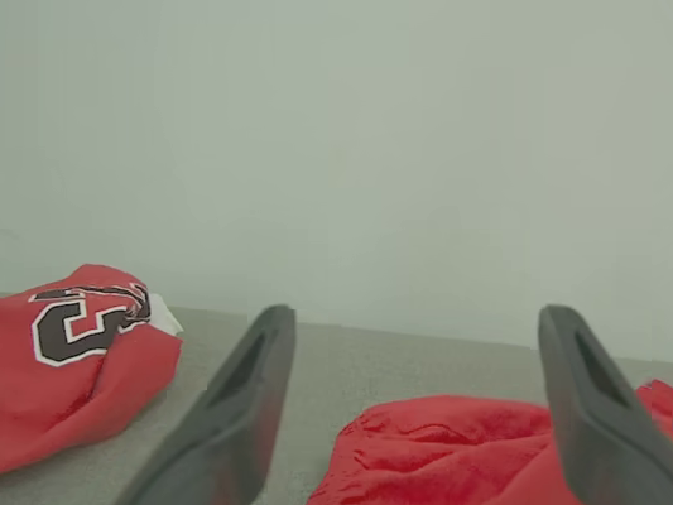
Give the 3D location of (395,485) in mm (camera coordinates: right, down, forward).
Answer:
(24, 95, 249)

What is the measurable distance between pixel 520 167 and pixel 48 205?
45.6cm

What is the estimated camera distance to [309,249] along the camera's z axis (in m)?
0.629

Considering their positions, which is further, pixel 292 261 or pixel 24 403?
pixel 292 261

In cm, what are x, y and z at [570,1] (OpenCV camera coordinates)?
(22.2, -23.9, 57.0)

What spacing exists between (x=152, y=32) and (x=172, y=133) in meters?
0.089

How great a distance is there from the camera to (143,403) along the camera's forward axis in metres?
0.346

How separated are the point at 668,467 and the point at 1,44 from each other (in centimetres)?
63.4

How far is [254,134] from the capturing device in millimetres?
595

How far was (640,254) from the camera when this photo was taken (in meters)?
0.645

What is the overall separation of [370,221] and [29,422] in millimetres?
377

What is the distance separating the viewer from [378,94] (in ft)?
1.930

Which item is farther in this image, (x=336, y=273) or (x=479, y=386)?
(x=336, y=273)

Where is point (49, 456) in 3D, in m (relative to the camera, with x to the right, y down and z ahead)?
(-0.140, 0.101, 0.317)

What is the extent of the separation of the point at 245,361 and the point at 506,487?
7.67 inches

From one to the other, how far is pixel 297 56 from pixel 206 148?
0.396ft

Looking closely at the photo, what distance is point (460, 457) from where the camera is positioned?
0.862 ft

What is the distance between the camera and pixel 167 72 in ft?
1.900

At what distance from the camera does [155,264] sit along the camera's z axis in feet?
2.063

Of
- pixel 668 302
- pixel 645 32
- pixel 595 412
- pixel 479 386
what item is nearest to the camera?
pixel 595 412

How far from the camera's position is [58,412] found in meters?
0.324

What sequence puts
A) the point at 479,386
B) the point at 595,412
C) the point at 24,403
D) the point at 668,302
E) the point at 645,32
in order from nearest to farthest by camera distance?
the point at 595,412 < the point at 24,403 < the point at 479,386 < the point at 645,32 < the point at 668,302

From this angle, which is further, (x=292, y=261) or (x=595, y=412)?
(x=292, y=261)
